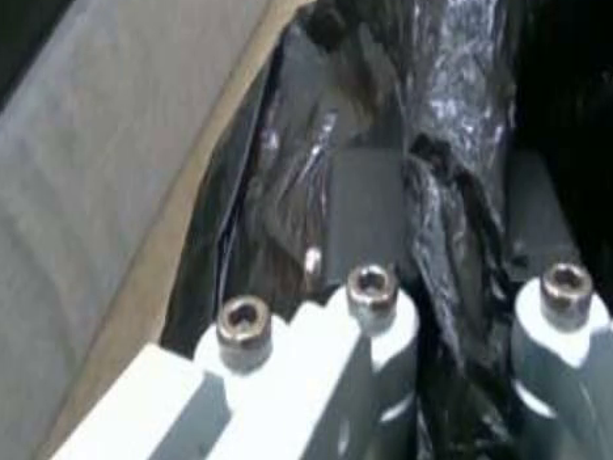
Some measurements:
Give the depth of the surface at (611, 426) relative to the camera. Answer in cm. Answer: Measured from the camera, the surface at (611, 426) is 8.4 cm away.
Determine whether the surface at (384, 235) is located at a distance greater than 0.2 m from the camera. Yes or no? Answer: No
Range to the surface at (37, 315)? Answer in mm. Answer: The camera is separated from the surface at (37, 315) by 463 mm.
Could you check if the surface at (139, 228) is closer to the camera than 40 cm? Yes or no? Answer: No
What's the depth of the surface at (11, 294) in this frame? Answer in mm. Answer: From the lens, the surface at (11, 294) is about 437 mm away.
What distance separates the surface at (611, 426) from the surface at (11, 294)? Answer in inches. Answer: From the surface at (611, 426) to the surface at (11, 294) it is 16.6 in.
